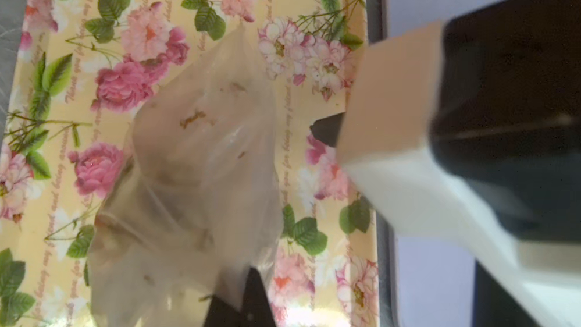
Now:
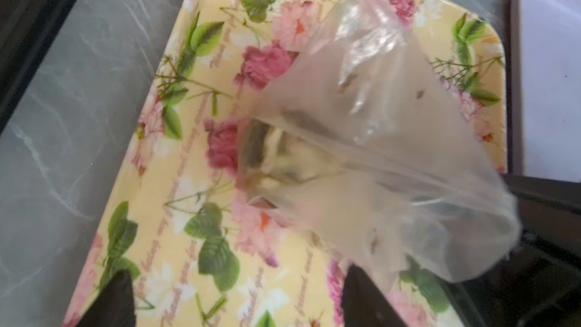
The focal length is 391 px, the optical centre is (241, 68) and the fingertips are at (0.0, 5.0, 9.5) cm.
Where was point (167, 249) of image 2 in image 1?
[54, 274]
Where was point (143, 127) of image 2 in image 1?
[2, 184]
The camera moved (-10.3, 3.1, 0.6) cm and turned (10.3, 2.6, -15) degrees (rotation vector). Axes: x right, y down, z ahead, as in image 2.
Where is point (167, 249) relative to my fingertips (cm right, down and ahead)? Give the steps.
Same point in image 1: (54, 274)
Lens distortion: small
Without the rotation = (54, 274) rotated by (-10.3, -2.6, 15) degrees = (-55, 312)
Parallax in x = -55 - 167 = -222 px
Pixels from centre = -55 - 241 = -296 px
Depth = (focal length * move right - pixels from centre * move ahead) / parallax = (391 * (-10.3) - (-296) * 0.6) / (-222) = (-4027.3 - (-177.6)) / (-222) = -3849.7 / (-222) = 17.3 cm
Right of the camera ~ -3.3 cm
Down from the camera ~ 7.5 cm
Offset = (right, down, depth) - fingertips = (-3.3, 7.5, 17.3) - (0.0, 5.0, 9.5) = (-3.3, 2.5, 7.8) cm
Between the fingers? no
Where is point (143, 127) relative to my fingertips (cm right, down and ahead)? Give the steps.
Same point in image 1: (2, 184)
Lens distortion: small
Without the rotation = (2, 184) rotated by (-10.3, -2.6, 15) degrees = (-72, 193)
Parallax in x = -72 - 143 = -215 px
Pixels from centre = -72 - 241 = -313 px
Depth = (focal length * move right - pixels from centre * move ahead) / parallax = (391 * (-10.3) - (-313) * 0.6) / (-215) = (-4027.3 - (-187.8)) / (-215) = -3839.5 / (-215) = 17.9 cm
Right of the camera ~ -4.5 cm
Down from the camera ~ 2.5 cm
Offset = (right, down, depth) - fingertips = (-4.5, 2.5, 17.9) - (0.0, 5.0, 9.5) = (-4.5, -2.5, 8.4) cm
Between the fingers? no
